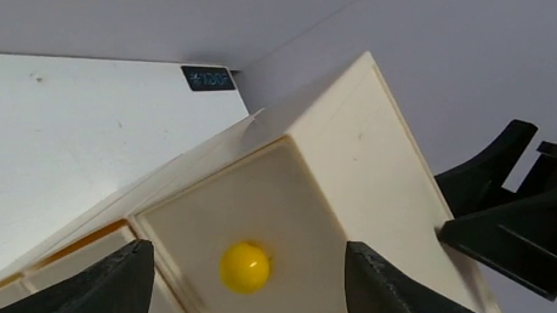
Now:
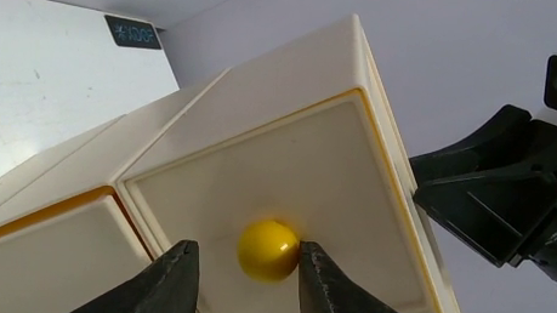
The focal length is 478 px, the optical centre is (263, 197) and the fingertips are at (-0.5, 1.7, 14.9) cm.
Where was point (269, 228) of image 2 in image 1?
[243, 249]
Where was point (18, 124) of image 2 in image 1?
[102, 166]
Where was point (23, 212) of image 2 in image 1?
[72, 240]
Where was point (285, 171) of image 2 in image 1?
[249, 203]
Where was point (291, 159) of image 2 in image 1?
[251, 193]
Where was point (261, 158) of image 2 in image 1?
[230, 193]
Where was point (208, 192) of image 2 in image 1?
[196, 221]
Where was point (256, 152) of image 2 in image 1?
[225, 189]
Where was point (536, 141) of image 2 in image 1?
out of view
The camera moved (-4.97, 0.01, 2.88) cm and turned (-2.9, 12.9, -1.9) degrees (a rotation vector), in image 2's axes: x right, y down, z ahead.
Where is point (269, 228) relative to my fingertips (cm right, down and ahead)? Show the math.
In image 1: (243, 249)
Lens distortion: small
With the camera's turn undone = (243, 249) rotated by (2.9, -12.9, 1.9) degrees = (131, 223)
Shift in x = 131 - 269 = -138 px
Pixels from centre = 131 - 263 = -132 px
Depth = (focal length · move right - pixels from centre · move ahead) / shift = (478 · (-4.97) - (-132) · 2.88) / (-138) = (-2375.66 - (-380.16)) / (-138) = -1995.5 / (-138) = 14.5 cm
Right of the camera = (x - centre x) · depth / focal length = (269 - 263) · 14.5 / 478 = 0.2 cm
Down from the camera = (y - centre y) · depth / focal length = (228 - 197) · 14.5 / 478 = 0.9 cm
From the fingertips = (right, down, depth) - fingertips = (0.2, 0.9, 14.5) - (-0.5, 1.7, 14.9) = (0.7, -0.8, -0.4) cm
Is that point where the fingertips would close? yes
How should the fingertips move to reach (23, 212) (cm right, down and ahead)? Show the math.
In image 1: (72, 240)
Lens distortion: small
With the camera's turn undone = (72, 240) rotated by (2.9, -12.9, 1.9) degrees = (-68, 210)
Shift in x = -68 - 23 = -91 px
Pixels from centre = -68 - 263 = -331 px
Depth = (focal length · move right - pixels from centre · move ahead) / shift = (478 · (-4.97) - (-331) · 2.88) / (-91) = (-2375.66 - (-953.28)) / (-91) = -1422.38 / (-91) = 15.6 cm
Right of the camera = (x - centre x) · depth / focal length = (23 - 263) · 15.6 / 478 = -7.8 cm
Down from the camera = (y - centre y) · depth / focal length = (212 - 197) · 15.6 / 478 = 0.5 cm
From the fingertips = (right, down, depth) - fingertips = (-7.8, 0.5, 15.6) - (-0.5, 1.7, 14.9) = (-7.3, -1.2, 0.7) cm
Is that point where the fingertips would close? no
